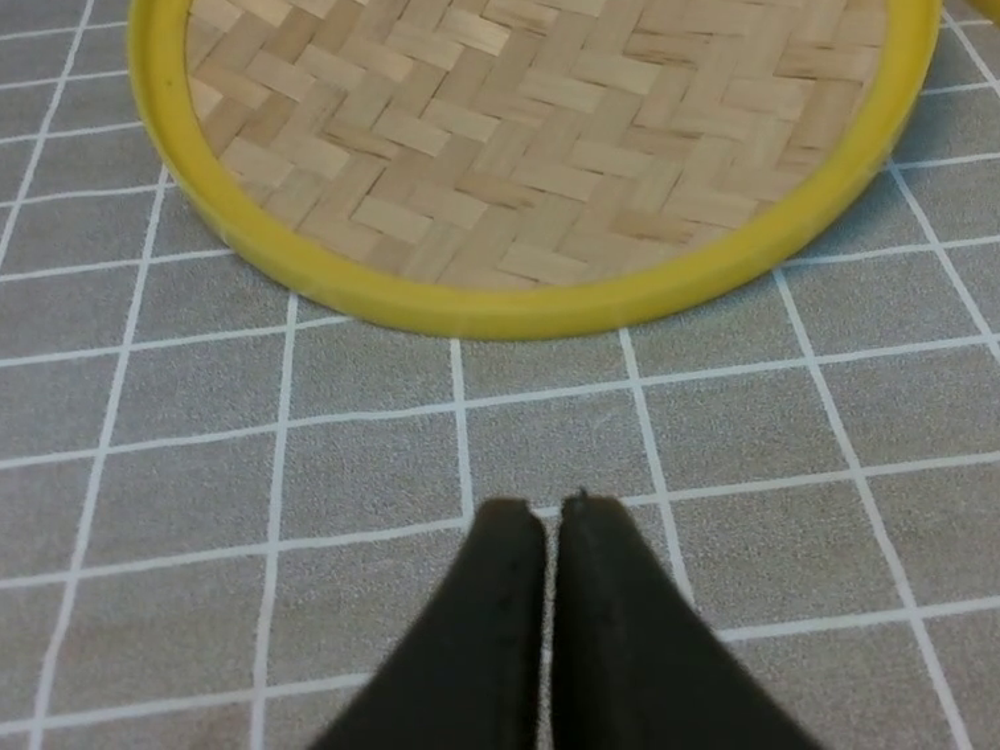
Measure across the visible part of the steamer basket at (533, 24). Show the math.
Actual span ≈ 24.5 cm
Opposite edges: (132, 68), (925, 68)
Apparent span = 925 - 132 = 793 px
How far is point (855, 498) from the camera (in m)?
0.284
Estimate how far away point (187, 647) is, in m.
0.267
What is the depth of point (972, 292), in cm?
33.3
